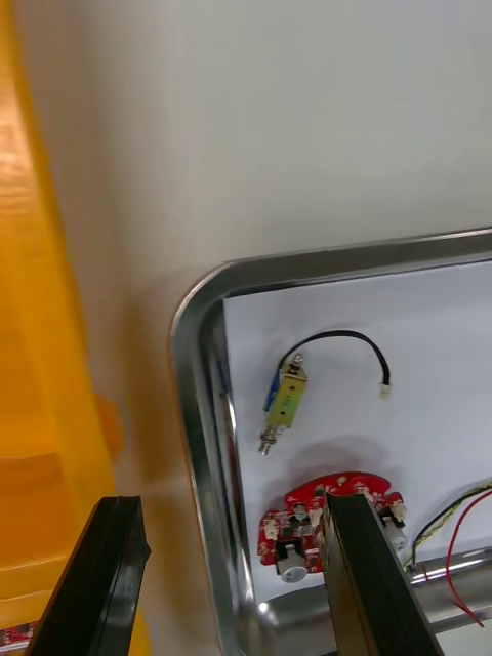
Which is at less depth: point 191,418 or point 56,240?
Point 56,240

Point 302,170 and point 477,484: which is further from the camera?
Point 477,484

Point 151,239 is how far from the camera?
19.1 cm

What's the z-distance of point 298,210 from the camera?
19.9 cm

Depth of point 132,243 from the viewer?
19.0 cm

